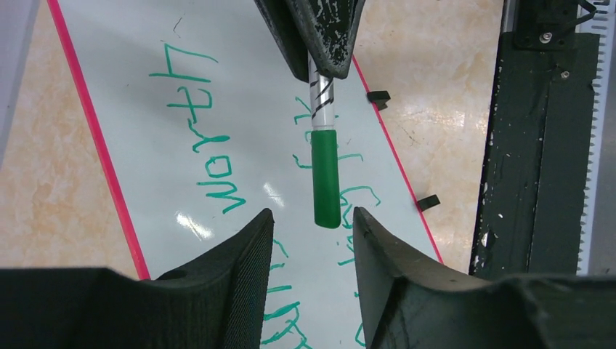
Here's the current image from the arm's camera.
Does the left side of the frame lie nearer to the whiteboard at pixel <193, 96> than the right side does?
yes
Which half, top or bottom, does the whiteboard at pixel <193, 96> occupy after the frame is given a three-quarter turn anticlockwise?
top
